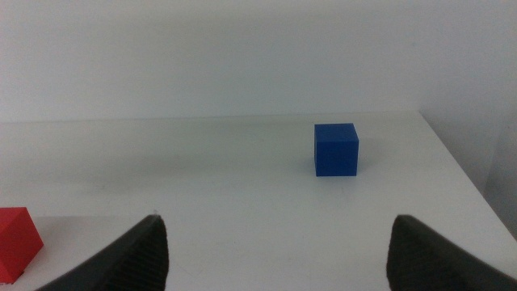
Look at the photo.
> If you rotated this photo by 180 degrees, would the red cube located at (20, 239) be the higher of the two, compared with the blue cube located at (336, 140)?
Yes.
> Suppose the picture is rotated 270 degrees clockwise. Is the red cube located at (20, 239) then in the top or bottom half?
Bottom.
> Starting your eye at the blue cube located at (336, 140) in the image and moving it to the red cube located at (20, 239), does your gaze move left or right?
Left.
